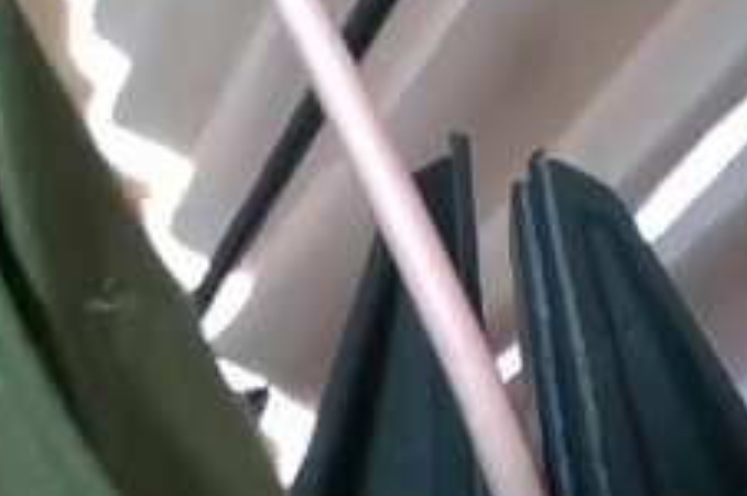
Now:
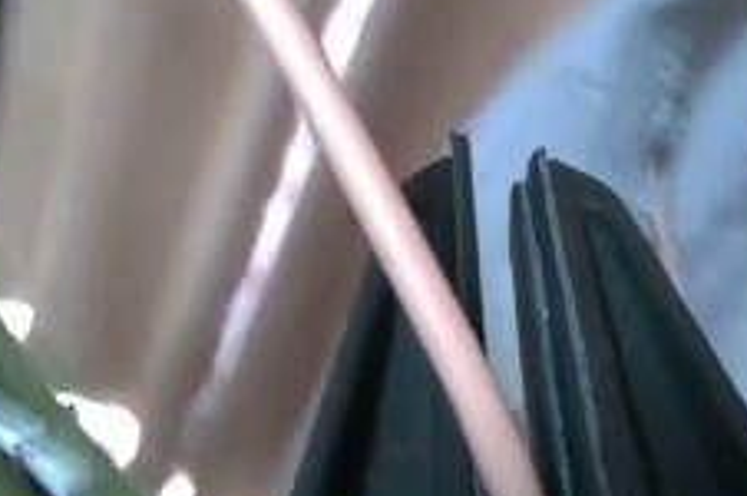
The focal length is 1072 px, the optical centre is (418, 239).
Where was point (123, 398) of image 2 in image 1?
hidden
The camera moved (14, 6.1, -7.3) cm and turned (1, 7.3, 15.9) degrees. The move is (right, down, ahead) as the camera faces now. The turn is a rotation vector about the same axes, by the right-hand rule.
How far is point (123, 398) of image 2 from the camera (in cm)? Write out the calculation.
Match in image 1: hidden, so can't triangulate
Depth by eye ≈ 124.9 cm
